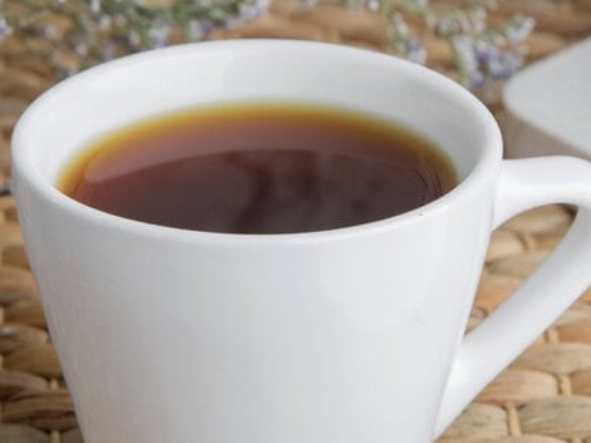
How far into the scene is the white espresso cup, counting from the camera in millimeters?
From where the picture was taken, the white espresso cup is about 397 mm away.
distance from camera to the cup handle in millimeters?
The picture puts the cup handle at a depth of 445 mm.
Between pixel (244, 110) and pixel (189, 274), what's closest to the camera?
Of pixel (244, 110) and pixel (189, 274), the one in front from the camera's view is pixel (189, 274).
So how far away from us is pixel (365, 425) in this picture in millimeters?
The distance from the camera to pixel (365, 425) is 417 mm.
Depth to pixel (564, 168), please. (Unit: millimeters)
Pixel (564, 168) has a depth from the camera of 432 mm.
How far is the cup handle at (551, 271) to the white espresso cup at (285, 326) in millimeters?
The actual distance between the cup handle at (551, 271) and the white espresso cup at (285, 326) is close to 67 mm.
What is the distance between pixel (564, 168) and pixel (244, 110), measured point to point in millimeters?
The direct distance between pixel (564, 168) and pixel (244, 110) works out to 59 mm.
